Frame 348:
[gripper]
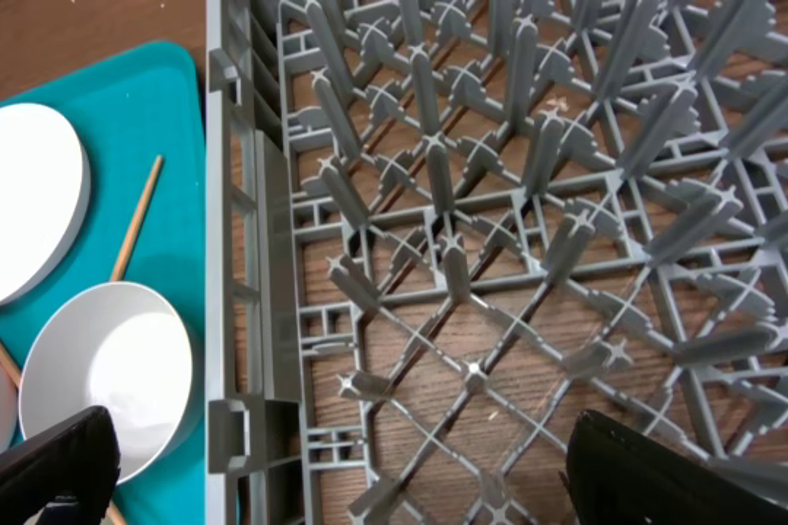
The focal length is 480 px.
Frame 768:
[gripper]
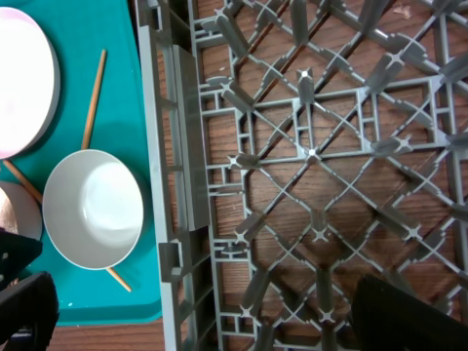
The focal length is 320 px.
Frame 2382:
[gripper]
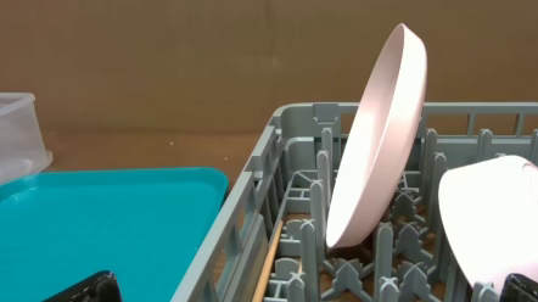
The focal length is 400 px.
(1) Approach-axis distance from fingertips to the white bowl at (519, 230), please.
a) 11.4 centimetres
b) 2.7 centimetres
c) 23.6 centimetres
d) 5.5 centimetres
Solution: a
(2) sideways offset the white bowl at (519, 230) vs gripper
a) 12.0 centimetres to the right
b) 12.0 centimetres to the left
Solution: a
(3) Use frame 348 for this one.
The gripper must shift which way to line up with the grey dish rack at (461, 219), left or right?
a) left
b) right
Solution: b
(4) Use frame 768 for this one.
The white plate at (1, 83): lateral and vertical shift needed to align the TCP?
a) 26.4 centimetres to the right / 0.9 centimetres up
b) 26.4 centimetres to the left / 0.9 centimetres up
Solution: b
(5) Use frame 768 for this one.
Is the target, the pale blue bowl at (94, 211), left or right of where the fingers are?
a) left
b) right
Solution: a
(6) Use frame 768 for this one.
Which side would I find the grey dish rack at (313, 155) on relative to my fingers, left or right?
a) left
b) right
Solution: b
